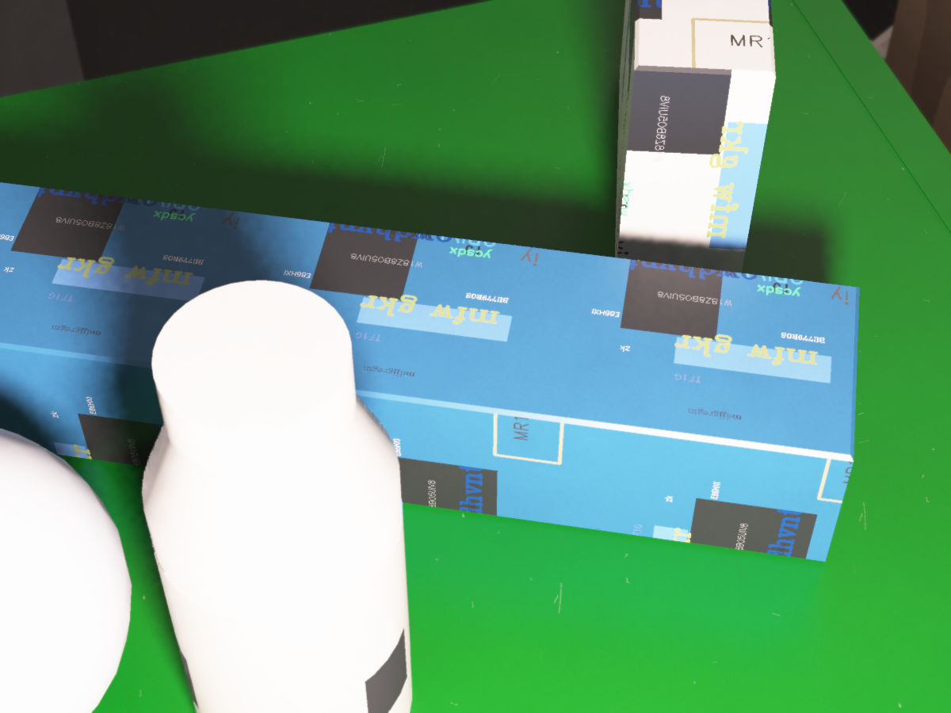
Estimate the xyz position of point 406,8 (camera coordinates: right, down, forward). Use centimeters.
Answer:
(-10.8, -55.0, 271.7)

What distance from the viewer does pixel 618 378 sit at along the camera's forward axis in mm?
344

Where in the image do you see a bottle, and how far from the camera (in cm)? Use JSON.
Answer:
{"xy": [276, 510], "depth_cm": 26.4}

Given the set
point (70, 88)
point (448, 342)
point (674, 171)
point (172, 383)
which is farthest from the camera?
point (70, 88)

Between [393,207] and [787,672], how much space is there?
155 mm

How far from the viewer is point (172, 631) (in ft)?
1.15

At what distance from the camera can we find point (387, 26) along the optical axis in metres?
0.47

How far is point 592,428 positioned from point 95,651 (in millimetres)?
104

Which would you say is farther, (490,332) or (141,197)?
(141,197)

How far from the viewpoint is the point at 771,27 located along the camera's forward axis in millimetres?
362

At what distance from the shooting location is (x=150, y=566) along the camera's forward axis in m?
0.36

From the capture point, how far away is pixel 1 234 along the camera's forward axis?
37.0cm

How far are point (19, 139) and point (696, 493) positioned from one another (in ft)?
0.67

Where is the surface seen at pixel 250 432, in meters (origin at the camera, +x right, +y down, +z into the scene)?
(-0.033, 0.011, 0.250)

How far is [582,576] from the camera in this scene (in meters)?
0.36

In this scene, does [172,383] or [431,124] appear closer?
[172,383]

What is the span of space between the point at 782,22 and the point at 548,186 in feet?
0.30

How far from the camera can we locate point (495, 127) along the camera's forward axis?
446mm
